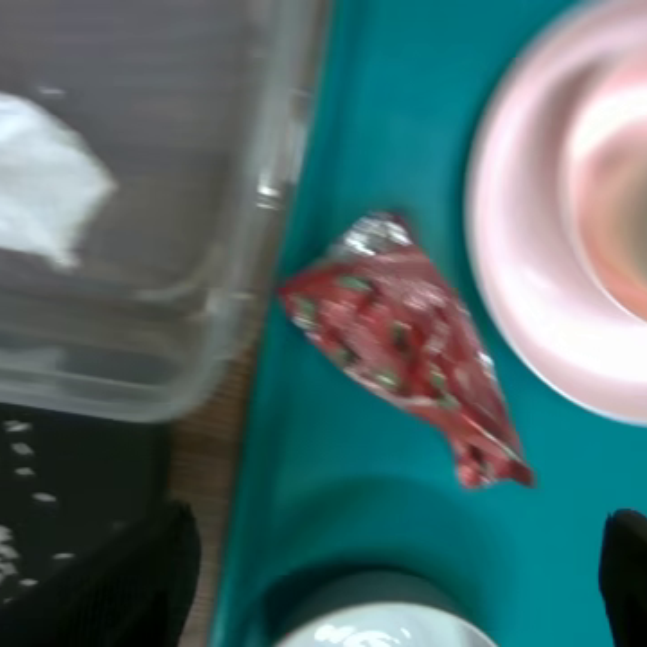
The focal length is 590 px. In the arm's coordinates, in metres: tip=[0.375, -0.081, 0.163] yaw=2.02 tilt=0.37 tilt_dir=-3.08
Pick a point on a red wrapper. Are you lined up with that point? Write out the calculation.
Red wrapper: pixel (374, 306)
Spot straight below the gripper: (347, 368)
Error right in the image ≈ 0.011 m
Error up in the image ≈ 0.025 m
Image right, in the arm's axes = (cos(yaw), sin(yaw)) = (cos(2.02), sin(2.02)) = (-0.434, 0.901)
Image up, in the arm's axes = (-sin(yaw), cos(yaw)) = (-0.901, -0.434)
Move = error right × image right + error up × image up = 0.011 × (-0.434, 0.901) + 0.025 × (-0.901, -0.434) = (-0.027, -0.001) m
Goal = tip + move = (0.375, -0.081) + (-0.027, -0.001) = (0.348, -0.082) m
Length of the move = √((-0.027)² + (-0.001)²) = 0.027 m
Lined up (within 0.02 m)? 0.027 ≥ 0.02, so no
